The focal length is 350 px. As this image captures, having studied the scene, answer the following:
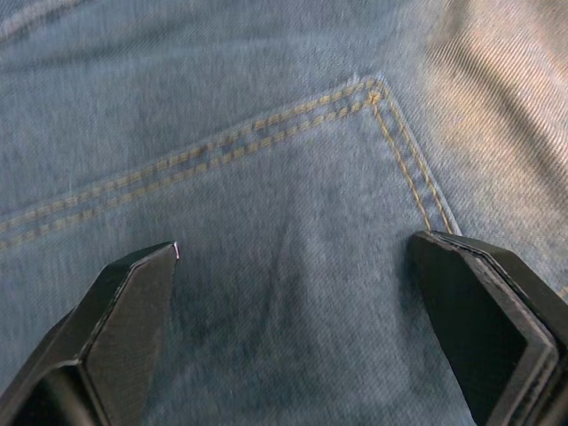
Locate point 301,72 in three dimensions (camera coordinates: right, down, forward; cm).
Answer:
(0.6, -4.8, 12.1)

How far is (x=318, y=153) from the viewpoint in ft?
0.369

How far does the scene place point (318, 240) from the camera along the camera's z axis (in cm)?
10.3

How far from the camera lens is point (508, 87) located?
0.378ft

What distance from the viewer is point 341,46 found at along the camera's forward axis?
0.404 ft

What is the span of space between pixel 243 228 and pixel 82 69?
3.58 inches

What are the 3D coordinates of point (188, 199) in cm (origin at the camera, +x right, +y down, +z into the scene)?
(-3.0, -0.4, 11.2)

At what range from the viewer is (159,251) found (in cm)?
8.6

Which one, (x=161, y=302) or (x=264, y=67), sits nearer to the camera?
(x=161, y=302)

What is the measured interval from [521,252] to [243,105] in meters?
0.098

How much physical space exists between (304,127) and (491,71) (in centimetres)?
6.7

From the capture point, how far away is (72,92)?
0.129 metres

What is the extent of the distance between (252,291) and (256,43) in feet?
0.289

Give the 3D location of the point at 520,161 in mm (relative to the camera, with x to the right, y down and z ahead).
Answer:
(74, -15, 107)

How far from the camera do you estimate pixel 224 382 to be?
0.314 ft

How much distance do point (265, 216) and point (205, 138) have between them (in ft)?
0.114

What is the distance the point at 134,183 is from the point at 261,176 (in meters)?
0.042

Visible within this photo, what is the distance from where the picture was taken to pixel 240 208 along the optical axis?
0.109 metres

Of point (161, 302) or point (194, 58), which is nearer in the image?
point (161, 302)

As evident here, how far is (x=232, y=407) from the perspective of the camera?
93mm
